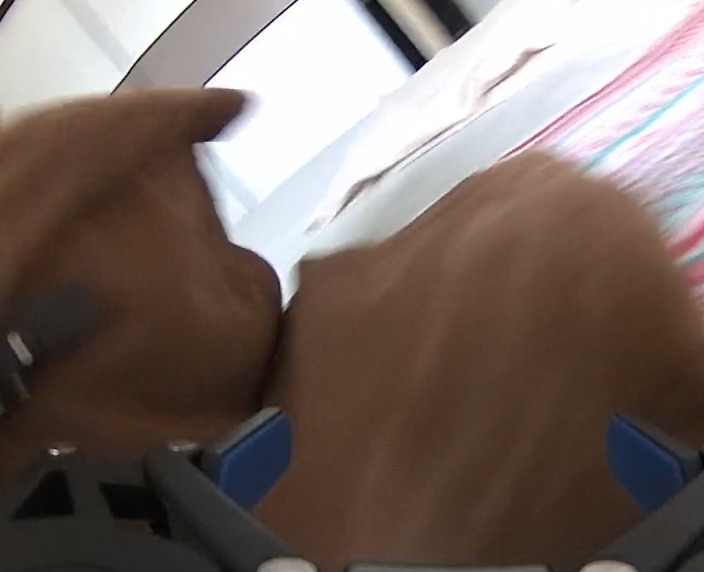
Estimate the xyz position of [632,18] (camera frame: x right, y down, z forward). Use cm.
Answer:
(33.6, -34.0, 55.7)

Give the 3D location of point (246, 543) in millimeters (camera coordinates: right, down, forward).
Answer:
(-15, 33, 65)

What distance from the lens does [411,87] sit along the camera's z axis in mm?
1142

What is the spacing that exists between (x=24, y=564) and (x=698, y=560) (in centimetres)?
8.3

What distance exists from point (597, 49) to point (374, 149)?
431 mm

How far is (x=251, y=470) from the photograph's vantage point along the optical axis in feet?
0.373

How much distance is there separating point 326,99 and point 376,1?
429 millimetres

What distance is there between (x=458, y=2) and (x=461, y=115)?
3.142 metres

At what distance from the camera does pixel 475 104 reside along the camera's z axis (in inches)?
27.79

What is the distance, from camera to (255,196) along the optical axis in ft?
7.445

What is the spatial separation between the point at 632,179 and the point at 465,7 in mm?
3532

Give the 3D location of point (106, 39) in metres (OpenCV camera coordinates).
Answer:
(-1.068, -1.009, 1.959)

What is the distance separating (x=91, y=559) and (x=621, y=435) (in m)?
0.113

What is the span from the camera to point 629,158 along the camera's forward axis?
35.5cm

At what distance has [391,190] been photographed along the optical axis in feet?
2.315

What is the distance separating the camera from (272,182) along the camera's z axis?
87.95 inches

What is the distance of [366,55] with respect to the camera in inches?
76.87

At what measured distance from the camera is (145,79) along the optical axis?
6.699ft
